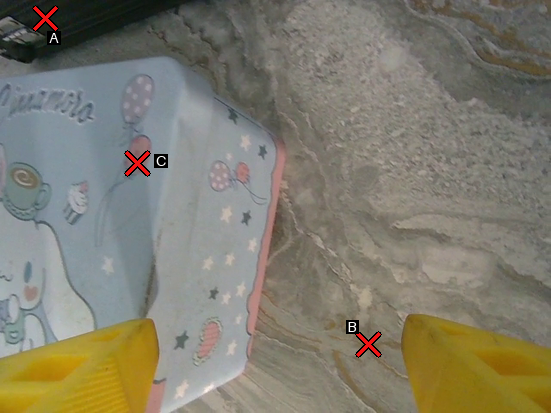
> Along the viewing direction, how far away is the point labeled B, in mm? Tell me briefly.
About 138 millimeters.
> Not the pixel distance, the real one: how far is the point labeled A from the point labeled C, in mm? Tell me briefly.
It comes to 207 millimeters.
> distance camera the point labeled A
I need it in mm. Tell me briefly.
It's about 231 millimeters away.
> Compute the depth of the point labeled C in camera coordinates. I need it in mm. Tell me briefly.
The point labeled C sits about 107 millimeters away.
